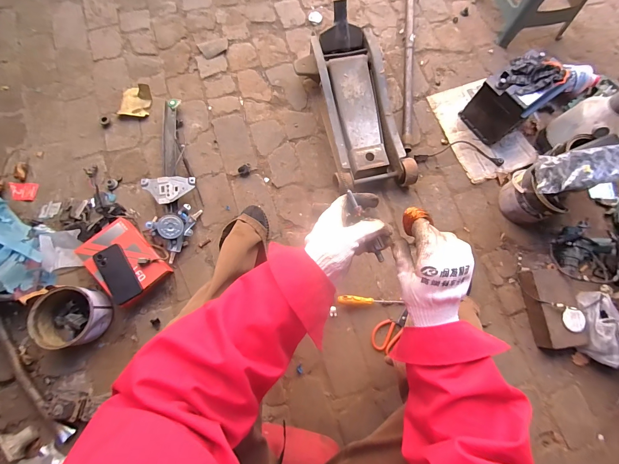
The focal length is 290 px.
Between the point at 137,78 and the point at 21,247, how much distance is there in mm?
654

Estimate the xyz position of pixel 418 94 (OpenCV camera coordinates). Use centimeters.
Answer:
(40.1, -50.5, 104.5)

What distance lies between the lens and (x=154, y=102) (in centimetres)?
98.9

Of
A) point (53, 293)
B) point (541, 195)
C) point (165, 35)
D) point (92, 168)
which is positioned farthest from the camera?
point (165, 35)

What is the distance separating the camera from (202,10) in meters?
1.10

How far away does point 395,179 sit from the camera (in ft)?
3.09

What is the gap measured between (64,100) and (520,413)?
55.83 inches

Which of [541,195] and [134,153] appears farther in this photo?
[134,153]

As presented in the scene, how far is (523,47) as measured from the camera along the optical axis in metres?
1.09

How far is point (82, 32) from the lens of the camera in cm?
104.8

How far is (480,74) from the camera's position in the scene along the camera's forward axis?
1.07m

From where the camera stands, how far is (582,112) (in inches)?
34.31

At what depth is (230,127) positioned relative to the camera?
0.99 meters

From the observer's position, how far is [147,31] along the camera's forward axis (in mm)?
1068

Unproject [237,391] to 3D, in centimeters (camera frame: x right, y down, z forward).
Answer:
(-8.2, 18.0, 32.2)

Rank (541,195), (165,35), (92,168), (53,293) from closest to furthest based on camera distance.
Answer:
(53,293), (541,195), (92,168), (165,35)

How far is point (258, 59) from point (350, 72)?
1.223 ft

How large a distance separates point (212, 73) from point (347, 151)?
593mm

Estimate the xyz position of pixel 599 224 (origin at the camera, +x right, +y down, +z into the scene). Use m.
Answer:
(0.963, -0.024, 0.949)

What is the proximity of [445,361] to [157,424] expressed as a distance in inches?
12.69

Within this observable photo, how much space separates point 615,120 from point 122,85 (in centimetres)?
155.3

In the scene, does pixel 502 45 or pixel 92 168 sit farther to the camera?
pixel 502 45

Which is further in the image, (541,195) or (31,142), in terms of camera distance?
(31,142)
